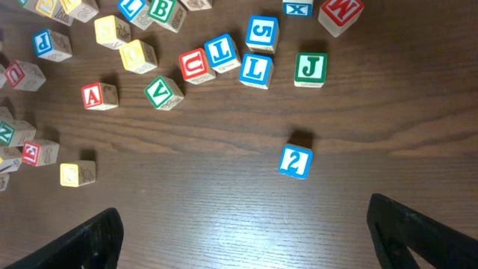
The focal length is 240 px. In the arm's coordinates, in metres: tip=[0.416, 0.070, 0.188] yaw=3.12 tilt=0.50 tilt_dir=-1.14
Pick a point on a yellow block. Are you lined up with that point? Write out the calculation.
Yellow block: pixel (131, 52)
Spot straight below the gripper: (276, 166)
Offset right in the image ≈ -0.172 m
Offset up in the image ≈ 0.135 m
Image right, in the arm's axes = (cos(yaw), sin(yaw)) = (cos(3.12), sin(3.12)) = (-1.000, 0.022)
Image up, in the arm's axes = (-sin(yaw), cos(yaw)) = (-0.022, -1.000)
Move = offset right * image right + offset up * image up = -0.172 * (-1.000, 0.022) + 0.135 * (-0.022, -1.000) = (0.169, -0.139) m
New position = tip + move = (0.416, 0.070) + (0.169, -0.139) = (0.585, -0.069) m
Length of the move = sqrt(0.169^2 + (-0.139)^2) = 0.219 m
Lined up (within 0.02 m)? 0.219 >= 0.02, so no
